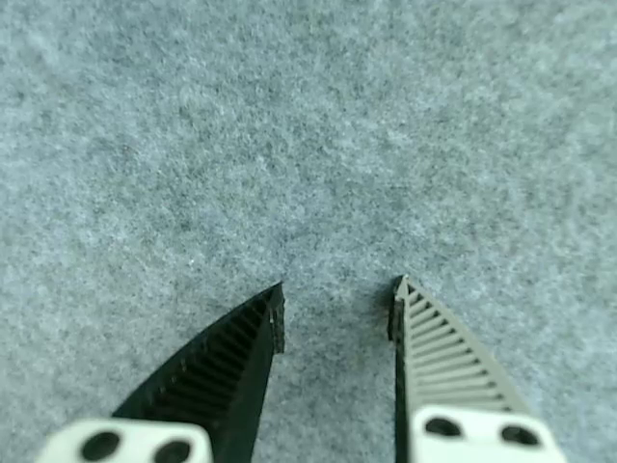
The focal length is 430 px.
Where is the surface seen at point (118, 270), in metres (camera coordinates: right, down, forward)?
(-0.073, 0.015, 0.169)

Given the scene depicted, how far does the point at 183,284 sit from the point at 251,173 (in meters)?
0.050

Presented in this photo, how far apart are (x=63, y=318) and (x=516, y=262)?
0.569 ft

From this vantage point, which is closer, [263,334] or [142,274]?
[263,334]

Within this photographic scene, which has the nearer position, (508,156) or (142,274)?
(508,156)

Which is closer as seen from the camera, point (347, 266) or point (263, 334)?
point (263, 334)

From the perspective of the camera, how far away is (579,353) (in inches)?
5.96

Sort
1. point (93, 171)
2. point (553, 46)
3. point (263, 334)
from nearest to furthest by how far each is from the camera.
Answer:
point (263, 334), point (553, 46), point (93, 171)

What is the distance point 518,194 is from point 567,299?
1.58 inches

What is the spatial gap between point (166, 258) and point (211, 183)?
0.034 meters

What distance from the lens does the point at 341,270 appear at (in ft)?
0.518

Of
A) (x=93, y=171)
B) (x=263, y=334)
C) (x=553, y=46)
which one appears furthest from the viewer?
(x=93, y=171)

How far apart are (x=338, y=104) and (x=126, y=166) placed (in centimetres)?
8.1

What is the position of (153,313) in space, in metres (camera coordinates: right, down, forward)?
(-0.060, 0.033, 0.171)

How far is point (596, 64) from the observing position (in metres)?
0.135

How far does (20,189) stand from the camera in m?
0.168

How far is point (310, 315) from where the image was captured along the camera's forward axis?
0.534 ft

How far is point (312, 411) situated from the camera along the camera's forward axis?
0.170m

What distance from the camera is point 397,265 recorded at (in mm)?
154

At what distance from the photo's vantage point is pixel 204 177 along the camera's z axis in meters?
0.158

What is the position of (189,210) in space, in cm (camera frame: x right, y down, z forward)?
(-4.3, -0.7, 16.1)

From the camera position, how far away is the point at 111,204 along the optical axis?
16.5cm

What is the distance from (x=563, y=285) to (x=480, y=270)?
0.090 feet
